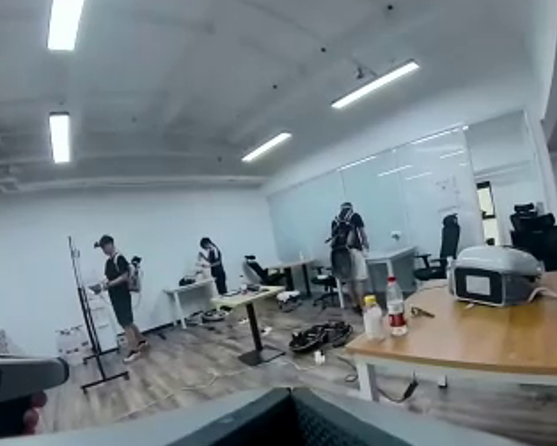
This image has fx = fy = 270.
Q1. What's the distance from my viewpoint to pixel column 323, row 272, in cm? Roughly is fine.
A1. About 473 centimetres from the camera.

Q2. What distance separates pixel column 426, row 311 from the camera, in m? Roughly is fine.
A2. It's about 1.03 metres away.

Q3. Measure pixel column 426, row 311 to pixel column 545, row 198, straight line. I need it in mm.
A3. About 3336 millimetres apart.

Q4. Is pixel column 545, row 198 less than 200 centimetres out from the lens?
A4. Nope.

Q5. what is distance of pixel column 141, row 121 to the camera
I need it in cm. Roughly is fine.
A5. 439 centimetres or so.

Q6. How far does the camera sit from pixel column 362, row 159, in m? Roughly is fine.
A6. Close to 4.60 metres.

